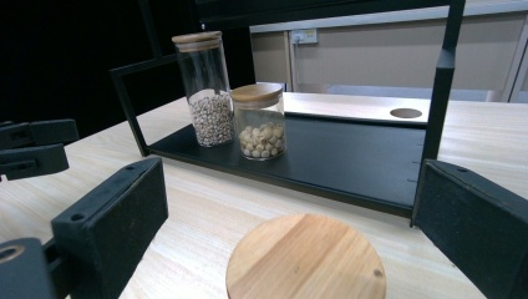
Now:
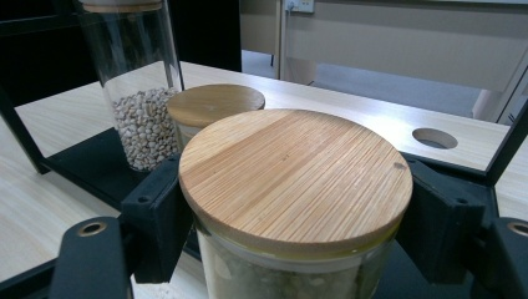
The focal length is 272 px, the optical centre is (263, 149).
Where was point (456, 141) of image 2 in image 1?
[421, 113]
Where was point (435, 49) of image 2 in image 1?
[432, 59]
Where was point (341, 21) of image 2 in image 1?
[343, 46]
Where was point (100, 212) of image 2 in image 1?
[188, 168]
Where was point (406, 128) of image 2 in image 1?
[385, 110]
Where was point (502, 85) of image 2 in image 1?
[501, 84]
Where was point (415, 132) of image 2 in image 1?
[392, 112]
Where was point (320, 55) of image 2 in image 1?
[328, 78]
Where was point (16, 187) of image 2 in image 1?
[133, 163]
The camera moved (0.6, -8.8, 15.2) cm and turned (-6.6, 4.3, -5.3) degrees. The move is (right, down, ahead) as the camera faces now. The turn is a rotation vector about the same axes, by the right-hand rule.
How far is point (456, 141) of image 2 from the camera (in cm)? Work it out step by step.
Same point in image 1: (421, 113)
Lens distortion: small
Corrected for the turn = (421, 113) rotated by (6.6, -4.3, 5.3) degrees = (401, 96)
Parallax in x = 401 - 456 = -55 px
Pixels from centre = 401 - 263 = 138 px
Depth = (focal length * move right - pixels from centre * move ahead) / parallax = (272 * 0.6 - 138 * 15.2) / (-55) = (163.2 - 2097.6) / (-55) = -1934.4 / (-55) = 35.2 cm
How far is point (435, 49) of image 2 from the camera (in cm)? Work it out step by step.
Same point in image 1: (432, 59)
Lens distortion: small
Corrected for the turn = (432, 59) rotated by (6.6, -4.3, 5.3) degrees = (420, 43)
Parallax in x = 420 - 435 = -15 px
Pixels from centre = 420 - 263 = 157 px
Depth = (focal length * move right - pixels from centre * move ahead) / parallax = (272 * 0.6 - 157 * 15.2) / (-15) = (163.2 - 2386.4) / (-15) = -2223.2 / (-15) = 148.2 cm
